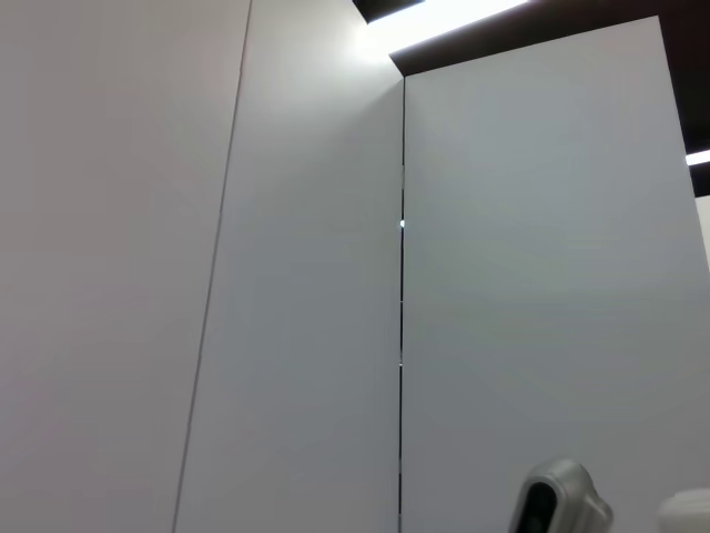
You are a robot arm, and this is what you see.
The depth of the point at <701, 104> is 2738 millimeters.
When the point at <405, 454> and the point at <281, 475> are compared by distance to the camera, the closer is the point at <281, 475>.
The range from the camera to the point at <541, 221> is 953 millimeters.
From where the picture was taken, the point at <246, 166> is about 706 millimeters away.
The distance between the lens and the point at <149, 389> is 539 millimeters.
